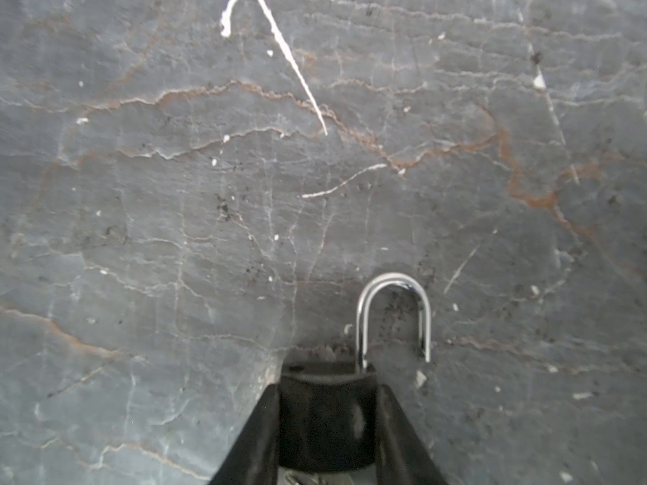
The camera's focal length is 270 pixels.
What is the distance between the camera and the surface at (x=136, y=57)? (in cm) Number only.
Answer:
11
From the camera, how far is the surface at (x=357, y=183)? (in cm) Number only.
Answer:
10
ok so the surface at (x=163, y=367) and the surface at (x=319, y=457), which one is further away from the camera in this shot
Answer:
surface at (x=163, y=367)
